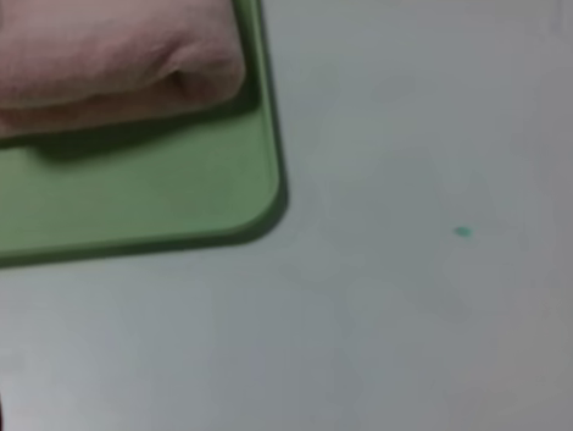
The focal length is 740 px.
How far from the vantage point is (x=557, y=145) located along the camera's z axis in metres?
0.44

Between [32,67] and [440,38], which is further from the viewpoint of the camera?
[440,38]

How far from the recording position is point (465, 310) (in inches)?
15.26

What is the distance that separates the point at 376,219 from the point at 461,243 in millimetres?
47

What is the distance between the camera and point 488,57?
0.47 metres

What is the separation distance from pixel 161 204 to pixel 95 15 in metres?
0.11

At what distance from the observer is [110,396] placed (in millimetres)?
366

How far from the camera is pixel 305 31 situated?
48.2 centimetres

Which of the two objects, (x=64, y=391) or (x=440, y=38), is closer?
(x=64, y=391)

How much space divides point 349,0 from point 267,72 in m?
0.08

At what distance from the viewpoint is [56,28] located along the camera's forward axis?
1.270ft

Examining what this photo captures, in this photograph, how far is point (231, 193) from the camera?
1.377ft

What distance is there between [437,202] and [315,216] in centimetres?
6.9

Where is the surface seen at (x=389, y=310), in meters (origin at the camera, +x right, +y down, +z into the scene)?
(0.053, 0.049, 0.388)

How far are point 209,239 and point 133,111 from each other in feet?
0.29

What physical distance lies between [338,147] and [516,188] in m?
0.10

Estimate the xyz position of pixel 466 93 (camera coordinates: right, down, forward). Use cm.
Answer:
(11.0, -7.5, 45.6)

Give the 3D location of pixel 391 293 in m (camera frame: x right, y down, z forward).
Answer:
(0.055, 0.041, 0.392)

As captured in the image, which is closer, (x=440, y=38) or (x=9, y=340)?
(x=9, y=340)

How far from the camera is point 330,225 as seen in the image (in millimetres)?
412

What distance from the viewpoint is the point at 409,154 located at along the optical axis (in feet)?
1.43
